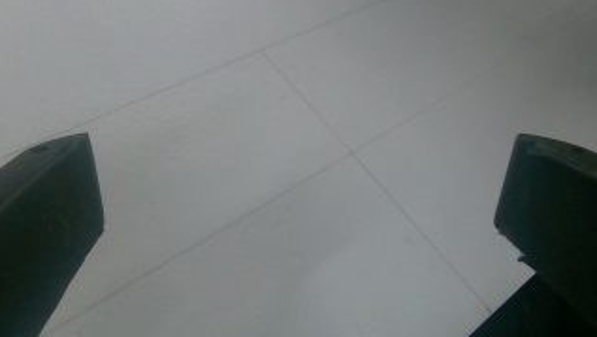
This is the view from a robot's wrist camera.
* **depth at the point at (381, 243) (mm):** 212
* **distance camera to the point at (294, 136) (mm):** 237
* **the point at (505, 106) camera distance (mm):** 278
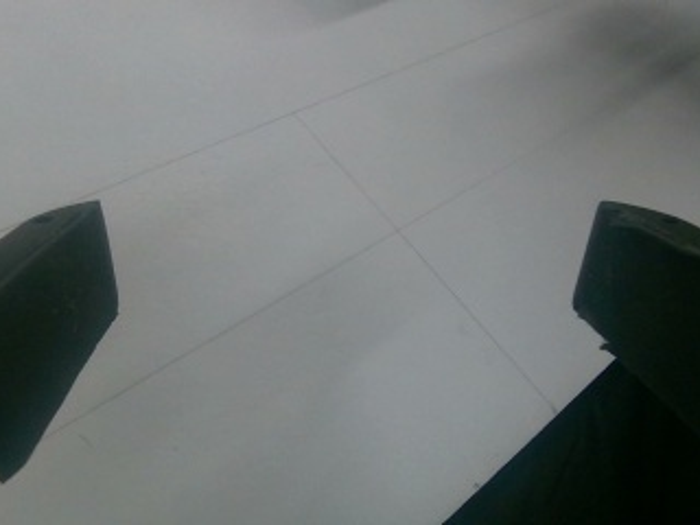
* **depth at the point at (307, 401) (mm):** 190
* **distance camera to the point at (149, 114) (mm):** 246
* **the point at (602, 458) camera distance (mm):** 203
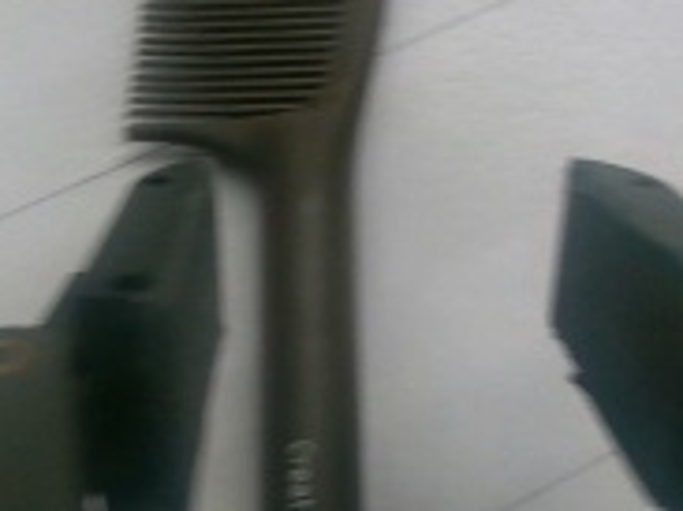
* **depth at the point at (9, 285) (mm):** 156
* **distance camera to the point at (371, 218) (mm):** 163
* **the point at (404, 188) camera distance (mm):** 165
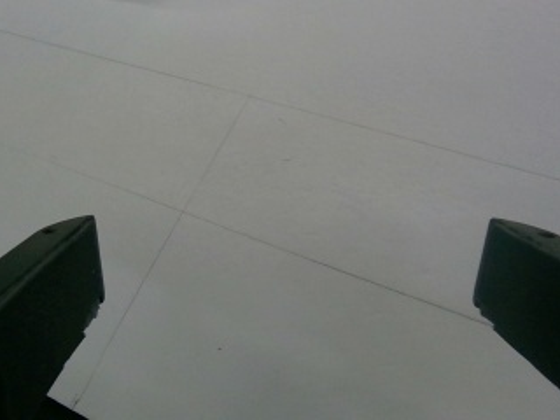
* **depth at the point at (244, 259) (mm):** 200
* **distance camera to the point at (443, 28) (mm):** 276
* **the point at (398, 193) camera distance (mm):** 216
